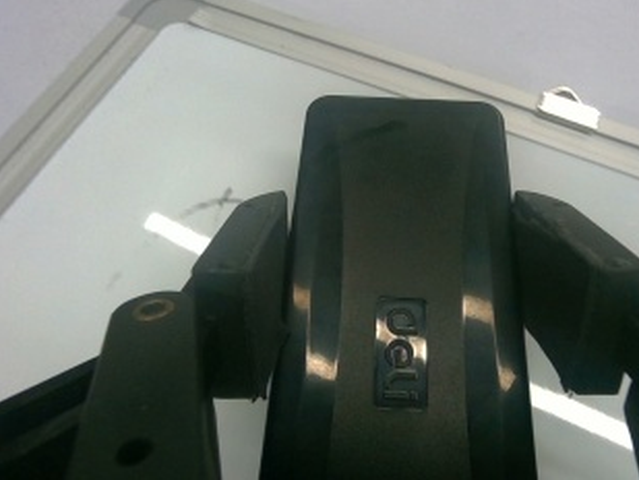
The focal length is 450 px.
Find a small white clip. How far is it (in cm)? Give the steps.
Pixel: (569, 104)
Endpoints: (540, 95), (600, 117)
Span in the image = √((600 − 540)² + (117 − 95)²) = 64 px
True span ≈ 2.0 cm
Distance = focal length × true span / span in the image = 450 × 2.0 / 64 = 14.1 cm
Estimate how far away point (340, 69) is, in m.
0.15
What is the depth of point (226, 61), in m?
0.15
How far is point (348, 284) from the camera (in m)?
0.09
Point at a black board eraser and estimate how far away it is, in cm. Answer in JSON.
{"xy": [400, 294], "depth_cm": 8.4}
